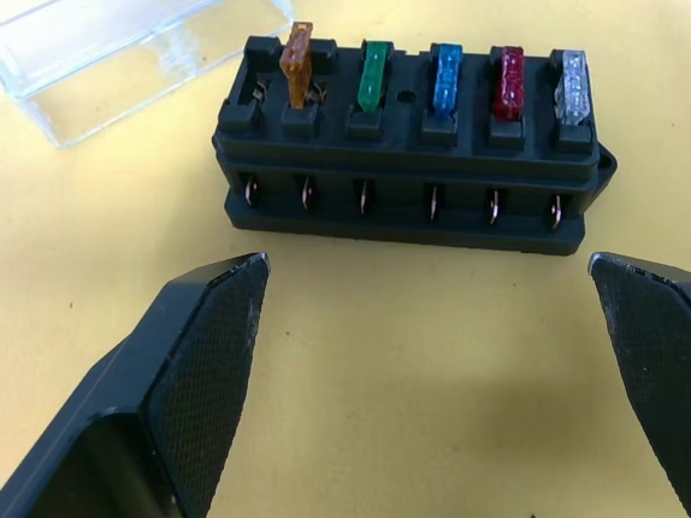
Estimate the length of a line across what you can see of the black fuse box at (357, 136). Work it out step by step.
Physical span ≈ 10.0 cm
Edge pixels: (217, 125), (612, 157)
Span in pixels = √((612 - 217)² + (157 - 125)²) = 396 px
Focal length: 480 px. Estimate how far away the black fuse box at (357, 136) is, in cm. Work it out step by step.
Distance = focal length · physical span / span in pixels = 480 · 10.0 / 396 = 12.1 cm
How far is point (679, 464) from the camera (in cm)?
7.2
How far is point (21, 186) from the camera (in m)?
0.14
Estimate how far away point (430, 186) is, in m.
0.12
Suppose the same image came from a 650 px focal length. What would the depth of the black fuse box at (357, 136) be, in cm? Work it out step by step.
Distance = focal length · physical span / span in pixels = 650 · 10.0 / 396 = 16.4 cm
